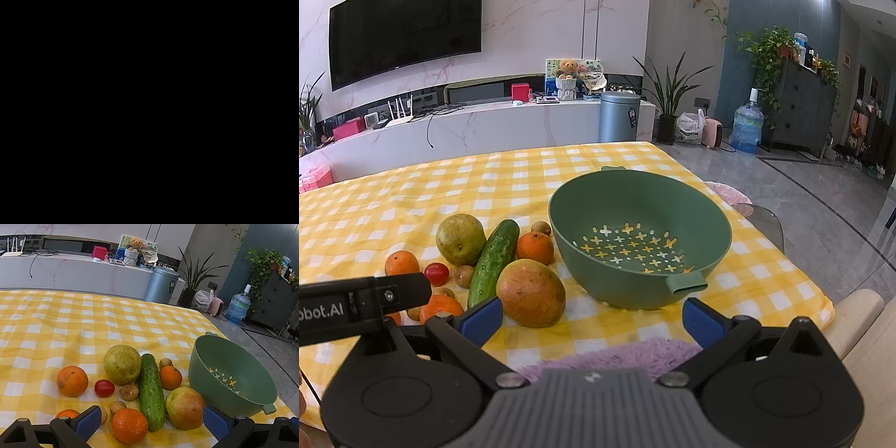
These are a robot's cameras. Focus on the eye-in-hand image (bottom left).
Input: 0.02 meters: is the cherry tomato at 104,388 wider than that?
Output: Yes
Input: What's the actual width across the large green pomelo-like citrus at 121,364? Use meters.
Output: 0.058 meters
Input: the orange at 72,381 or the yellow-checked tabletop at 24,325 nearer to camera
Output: The orange
